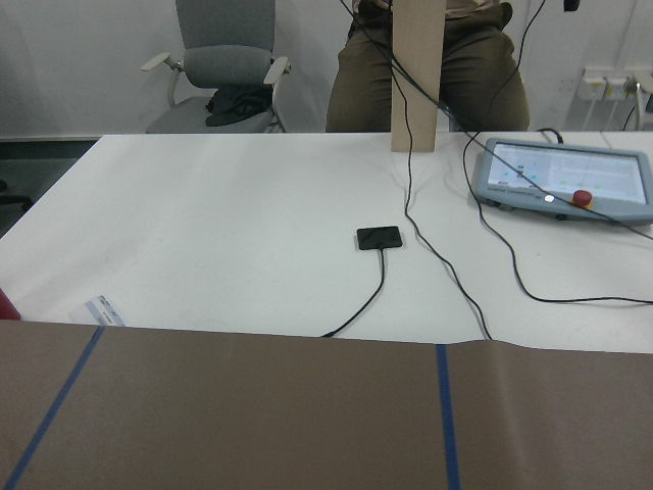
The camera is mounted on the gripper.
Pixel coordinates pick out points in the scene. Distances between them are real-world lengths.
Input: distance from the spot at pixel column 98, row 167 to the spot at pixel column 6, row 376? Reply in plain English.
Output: The distance is about 66.4 cm.
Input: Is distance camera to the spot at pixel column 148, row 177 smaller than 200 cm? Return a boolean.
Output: true
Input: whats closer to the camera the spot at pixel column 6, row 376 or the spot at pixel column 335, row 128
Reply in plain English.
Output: I'd say the spot at pixel column 6, row 376.
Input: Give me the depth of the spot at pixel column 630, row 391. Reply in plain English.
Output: Close to 46.1 cm.
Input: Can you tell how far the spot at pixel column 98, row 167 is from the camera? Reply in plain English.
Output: 108.4 cm from the camera.
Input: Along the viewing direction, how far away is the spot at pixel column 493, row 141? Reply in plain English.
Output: Somewhere near 99.3 cm.
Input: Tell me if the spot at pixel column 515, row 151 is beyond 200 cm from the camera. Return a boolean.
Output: false
